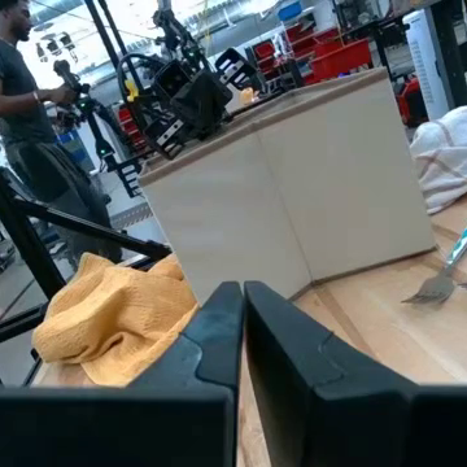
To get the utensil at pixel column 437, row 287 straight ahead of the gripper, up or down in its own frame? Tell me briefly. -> Move down.
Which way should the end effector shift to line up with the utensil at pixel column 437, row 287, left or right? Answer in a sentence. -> Relative to the gripper, the utensil at pixel column 437, row 287 is on the right.
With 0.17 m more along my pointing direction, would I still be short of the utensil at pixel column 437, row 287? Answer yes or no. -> yes
